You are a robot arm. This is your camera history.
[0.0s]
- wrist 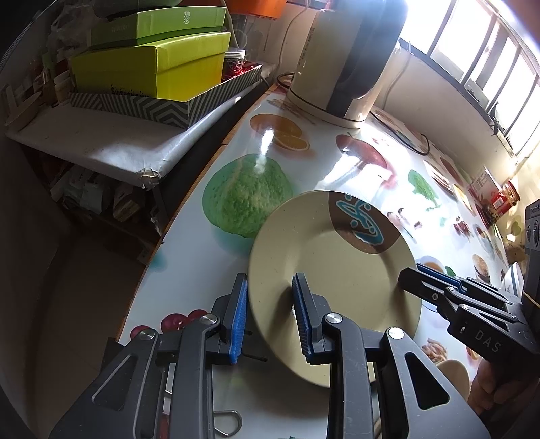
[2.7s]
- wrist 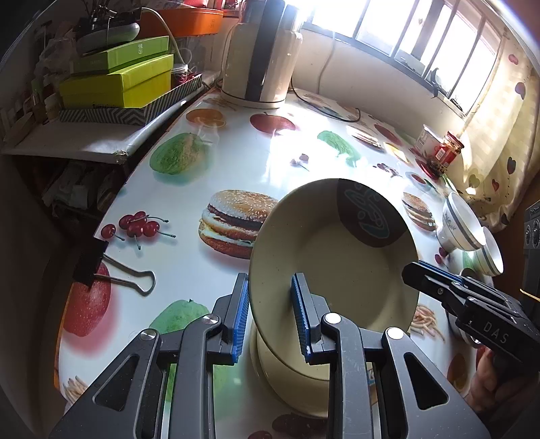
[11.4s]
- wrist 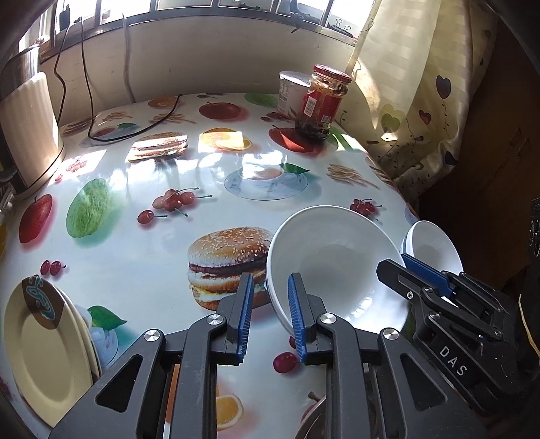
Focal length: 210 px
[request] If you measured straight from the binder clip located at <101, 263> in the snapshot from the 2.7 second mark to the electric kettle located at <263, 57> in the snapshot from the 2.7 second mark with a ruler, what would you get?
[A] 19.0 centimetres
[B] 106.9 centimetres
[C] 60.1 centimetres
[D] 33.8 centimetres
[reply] D
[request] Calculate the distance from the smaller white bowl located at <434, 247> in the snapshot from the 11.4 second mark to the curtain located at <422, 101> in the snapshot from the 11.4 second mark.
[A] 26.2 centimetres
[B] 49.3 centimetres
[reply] B
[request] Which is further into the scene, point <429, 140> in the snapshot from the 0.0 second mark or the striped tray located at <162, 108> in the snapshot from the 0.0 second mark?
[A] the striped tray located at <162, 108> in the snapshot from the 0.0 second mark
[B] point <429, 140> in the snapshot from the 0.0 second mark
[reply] B
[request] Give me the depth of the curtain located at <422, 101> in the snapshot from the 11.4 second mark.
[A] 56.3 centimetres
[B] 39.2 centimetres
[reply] B
